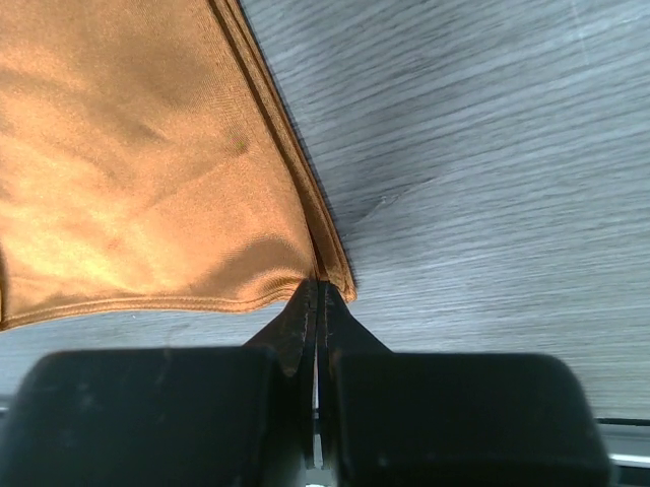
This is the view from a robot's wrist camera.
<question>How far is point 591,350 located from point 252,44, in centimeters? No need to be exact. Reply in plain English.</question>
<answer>About 17 centimetres.</answer>
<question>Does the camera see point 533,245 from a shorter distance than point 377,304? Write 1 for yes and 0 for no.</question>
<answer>1</answer>
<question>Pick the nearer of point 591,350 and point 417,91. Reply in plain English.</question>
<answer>point 417,91</answer>
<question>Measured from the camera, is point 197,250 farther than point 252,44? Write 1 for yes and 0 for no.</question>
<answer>1</answer>
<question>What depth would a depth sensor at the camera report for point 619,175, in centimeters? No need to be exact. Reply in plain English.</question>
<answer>It's about 11 centimetres away.</answer>
